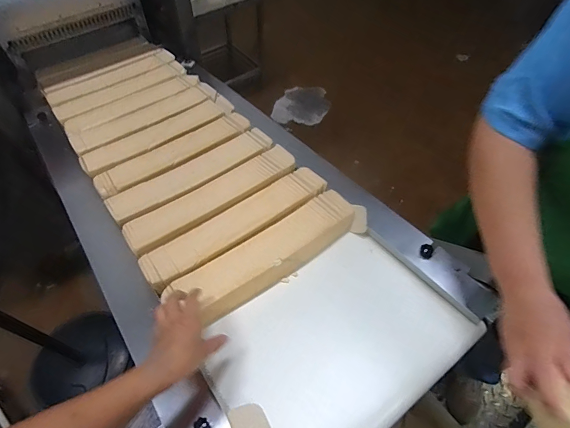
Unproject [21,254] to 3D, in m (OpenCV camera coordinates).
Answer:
(-1.104, 0.171, 1.499)

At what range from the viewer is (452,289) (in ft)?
2.049

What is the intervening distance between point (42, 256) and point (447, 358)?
167.3 cm

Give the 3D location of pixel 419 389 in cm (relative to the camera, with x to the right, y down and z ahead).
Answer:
(20.8, 26.9, 55.1)

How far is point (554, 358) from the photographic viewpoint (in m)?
0.407

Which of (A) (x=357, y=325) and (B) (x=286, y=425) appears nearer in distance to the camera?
(B) (x=286, y=425)

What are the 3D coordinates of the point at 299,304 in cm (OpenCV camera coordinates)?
(2.6, 16.2, 64.3)

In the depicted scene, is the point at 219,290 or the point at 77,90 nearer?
the point at 219,290

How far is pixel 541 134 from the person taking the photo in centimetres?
45.8

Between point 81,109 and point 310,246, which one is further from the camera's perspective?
point 81,109

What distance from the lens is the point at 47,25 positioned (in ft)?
3.545

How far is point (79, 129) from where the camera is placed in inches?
37.39

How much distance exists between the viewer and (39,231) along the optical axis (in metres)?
1.514

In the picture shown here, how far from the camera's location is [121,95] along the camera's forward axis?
1048 millimetres

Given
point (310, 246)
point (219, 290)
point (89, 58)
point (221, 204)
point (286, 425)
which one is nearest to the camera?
point (286, 425)

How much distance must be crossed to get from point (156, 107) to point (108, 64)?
319 millimetres

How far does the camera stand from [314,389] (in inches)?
22.39

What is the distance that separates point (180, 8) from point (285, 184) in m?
0.802

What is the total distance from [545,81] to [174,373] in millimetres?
574

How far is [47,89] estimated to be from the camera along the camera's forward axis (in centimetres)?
107.9

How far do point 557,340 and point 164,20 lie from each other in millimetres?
1484

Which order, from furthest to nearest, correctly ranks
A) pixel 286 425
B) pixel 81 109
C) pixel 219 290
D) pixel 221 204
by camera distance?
pixel 81 109
pixel 221 204
pixel 219 290
pixel 286 425

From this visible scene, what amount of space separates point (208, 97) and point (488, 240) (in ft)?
2.619
